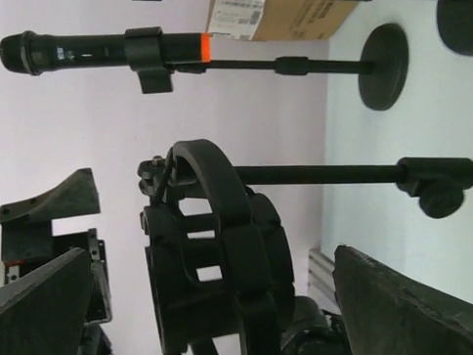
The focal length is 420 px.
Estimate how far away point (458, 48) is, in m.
0.40
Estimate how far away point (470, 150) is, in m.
0.40
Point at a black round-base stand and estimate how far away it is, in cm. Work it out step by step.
Position in the image: (385, 52)
Opposite edges: (379, 111), (388, 24)
Apparent span = √((388 - 379)² + (111 - 24)²) = 87 px
True span ≈ 10.5 cm
Distance from the camera = focal length × true span / apparent span = 420 × 10.5 / 87 = 50.7 cm
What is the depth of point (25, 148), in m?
0.78
